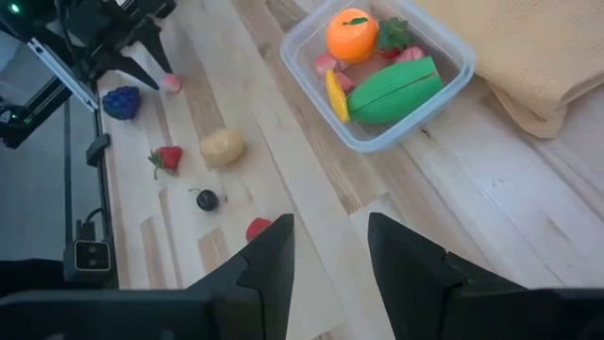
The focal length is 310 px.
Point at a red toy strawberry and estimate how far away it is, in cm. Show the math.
Location: (164, 159)
Edge pixels: (154, 164), (181, 154)
Apparent size = √((181 − 154)² + (164 − 154)²) = 29 px
True size ≈ 3.8 cm
Depth = focal length × true size / apparent size = 310 × 3.8 / 29 = 40.6 cm
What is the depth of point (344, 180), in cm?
30.8
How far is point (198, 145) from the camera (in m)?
0.422
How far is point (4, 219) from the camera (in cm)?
248.3
